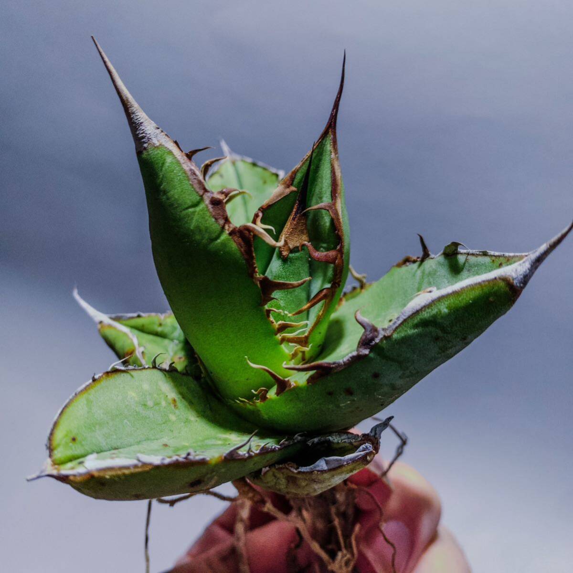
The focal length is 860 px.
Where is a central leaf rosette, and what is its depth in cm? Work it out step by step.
Position in the image: (264, 329)
Opposite edges: (48, 445), (569, 228)
Size in pixels = √((569 - 48)² + (445 - 228)²) = 564 px
True size ≈ 12.7 cm
Distance from the camera = focal length · true size / size in pixels = 860 · 12.7 / 564 = 19.4 cm
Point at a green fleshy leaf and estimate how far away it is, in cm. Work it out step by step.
Position in the image: (202, 261)
Opposite edges: (96, 43), (257, 387)
Size in pixels = √((257 - 96)² + (387 - 43)²) = 380 px
True size ≈ 8.4 cm
Distance from the camera = focal length · true size / size in pixels = 860 · 8.4 / 380 = 19.0 cm
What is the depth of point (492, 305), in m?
0.175
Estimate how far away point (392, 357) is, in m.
0.180
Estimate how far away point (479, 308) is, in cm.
17.6
